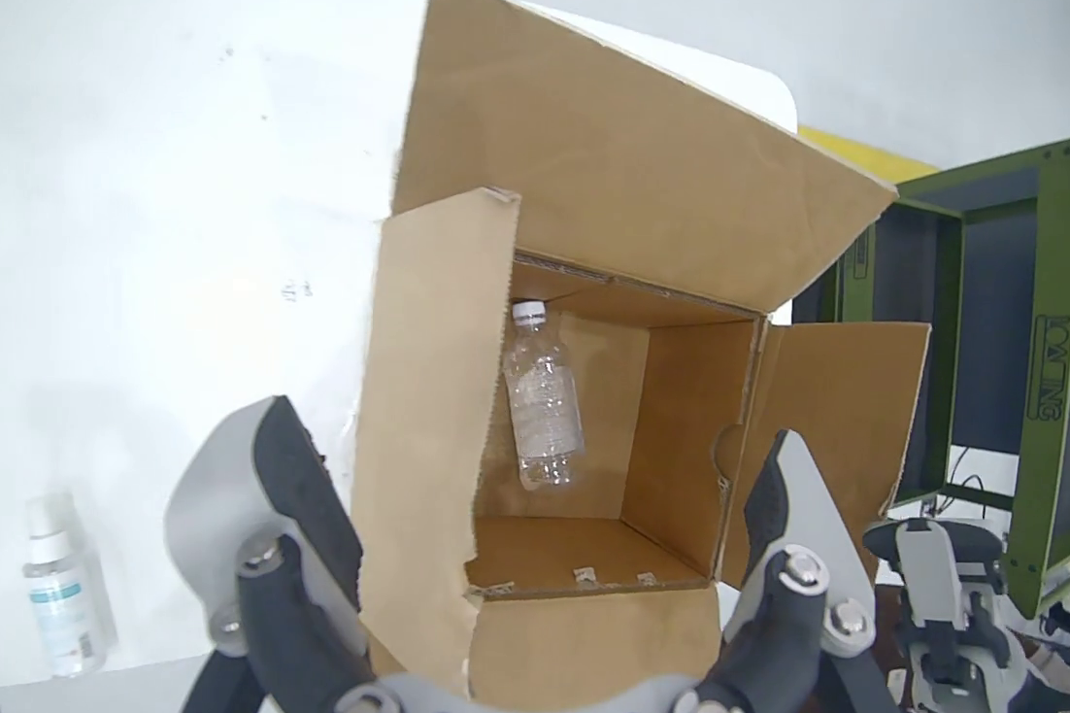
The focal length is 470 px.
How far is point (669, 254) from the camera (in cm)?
31.4
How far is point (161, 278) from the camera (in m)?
0.352
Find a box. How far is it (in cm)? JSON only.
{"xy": [565, 173], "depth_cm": 24.7}
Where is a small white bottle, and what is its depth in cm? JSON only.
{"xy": [548, 437], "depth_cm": 42.7}
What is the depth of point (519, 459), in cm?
44.1
